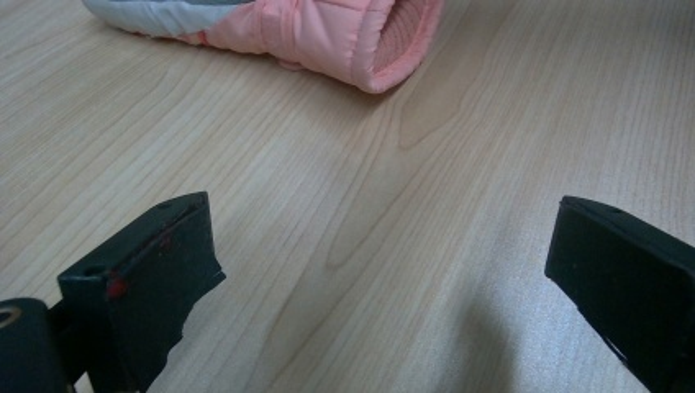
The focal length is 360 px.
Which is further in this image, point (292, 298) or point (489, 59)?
point (489, 59)

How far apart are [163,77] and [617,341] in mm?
207

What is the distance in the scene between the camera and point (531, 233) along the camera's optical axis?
127mm

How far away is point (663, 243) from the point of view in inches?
2.54

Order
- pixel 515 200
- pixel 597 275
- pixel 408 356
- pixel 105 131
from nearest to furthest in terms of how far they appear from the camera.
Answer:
1. pixel 597 275
2. pixel 408 356
3. pixel 515 200
4. pixel 105 131

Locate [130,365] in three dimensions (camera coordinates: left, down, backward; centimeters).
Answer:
(3.8, 3.0, -6.2)

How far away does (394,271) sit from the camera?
0.12 m

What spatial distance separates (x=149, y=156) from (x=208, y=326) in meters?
0.08

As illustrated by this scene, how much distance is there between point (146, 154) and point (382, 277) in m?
0.12

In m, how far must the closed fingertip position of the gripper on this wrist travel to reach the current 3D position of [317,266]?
0.03

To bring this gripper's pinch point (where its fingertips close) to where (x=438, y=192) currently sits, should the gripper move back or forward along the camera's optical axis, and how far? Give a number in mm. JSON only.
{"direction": "forward", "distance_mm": 24}

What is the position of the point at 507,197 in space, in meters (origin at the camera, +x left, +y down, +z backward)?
(-0.061, 0.000, -0.135)

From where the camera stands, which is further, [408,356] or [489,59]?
[489,59]

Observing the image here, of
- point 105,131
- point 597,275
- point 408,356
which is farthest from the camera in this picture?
point 105,131

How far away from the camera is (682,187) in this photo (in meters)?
0.13

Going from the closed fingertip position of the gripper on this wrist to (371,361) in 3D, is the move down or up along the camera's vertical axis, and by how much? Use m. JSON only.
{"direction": "down", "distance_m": 0.043}

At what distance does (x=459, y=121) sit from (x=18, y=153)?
0.20 m

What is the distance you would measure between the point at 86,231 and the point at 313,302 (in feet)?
0.31

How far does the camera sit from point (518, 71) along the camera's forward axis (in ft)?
0.55

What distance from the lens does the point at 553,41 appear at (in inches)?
6.98

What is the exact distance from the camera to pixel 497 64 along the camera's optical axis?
0.17 m

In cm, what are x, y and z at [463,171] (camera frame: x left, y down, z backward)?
(-4.6, -1.0, -14.2)

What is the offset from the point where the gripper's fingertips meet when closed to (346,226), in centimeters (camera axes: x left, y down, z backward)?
(1.0, 0.4, -1.9)

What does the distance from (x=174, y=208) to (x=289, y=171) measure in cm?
6.8

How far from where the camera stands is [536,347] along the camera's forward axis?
4.24 inches

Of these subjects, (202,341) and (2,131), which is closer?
(202,341)

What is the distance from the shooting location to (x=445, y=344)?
0.360 ft
